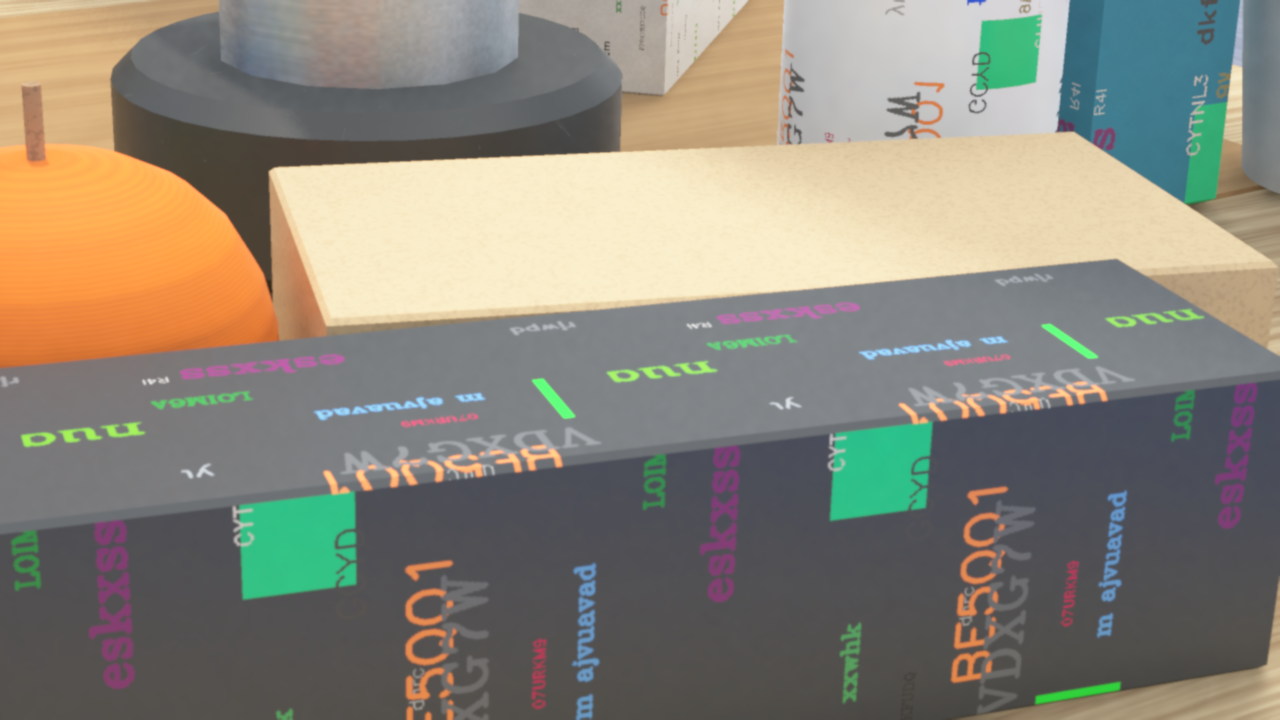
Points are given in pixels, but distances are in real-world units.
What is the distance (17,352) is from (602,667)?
83mm

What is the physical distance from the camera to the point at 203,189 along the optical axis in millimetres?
422

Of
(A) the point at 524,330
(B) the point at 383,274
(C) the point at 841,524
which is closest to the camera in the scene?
(C) the point at 841,524

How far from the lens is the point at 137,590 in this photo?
9.71 inches

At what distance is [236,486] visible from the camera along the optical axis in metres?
0.250

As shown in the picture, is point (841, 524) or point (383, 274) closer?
point (841, 524)

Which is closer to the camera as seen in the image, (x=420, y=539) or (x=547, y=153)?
(x=420, y=539)

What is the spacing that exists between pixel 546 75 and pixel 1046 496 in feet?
0.607

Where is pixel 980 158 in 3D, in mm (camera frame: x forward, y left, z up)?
(384, -56, 33)

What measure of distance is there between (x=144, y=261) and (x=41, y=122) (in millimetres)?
26

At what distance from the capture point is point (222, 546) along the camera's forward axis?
0.248m

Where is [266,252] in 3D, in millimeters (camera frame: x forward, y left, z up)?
(420, 67, 19)

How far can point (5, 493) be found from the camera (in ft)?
0.809

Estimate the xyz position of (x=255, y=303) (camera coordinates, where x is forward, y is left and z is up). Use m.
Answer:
(0.312, 0.052, 0.008)

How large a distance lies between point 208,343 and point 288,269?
0.049m

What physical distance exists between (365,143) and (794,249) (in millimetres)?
104

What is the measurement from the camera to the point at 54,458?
25.5 centimetres

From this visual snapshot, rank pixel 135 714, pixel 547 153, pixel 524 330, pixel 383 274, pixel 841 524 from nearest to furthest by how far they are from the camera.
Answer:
pixel 135 714 → pixel 841 524 → pixel 524 330 → pixel 383 274 → pixel 547 153

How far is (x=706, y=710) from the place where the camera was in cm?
27.8

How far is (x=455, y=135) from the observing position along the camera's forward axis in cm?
41.5

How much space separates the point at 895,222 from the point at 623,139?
185 mm

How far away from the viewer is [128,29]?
61.3 cm

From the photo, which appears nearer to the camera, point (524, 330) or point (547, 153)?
point (524, 330)
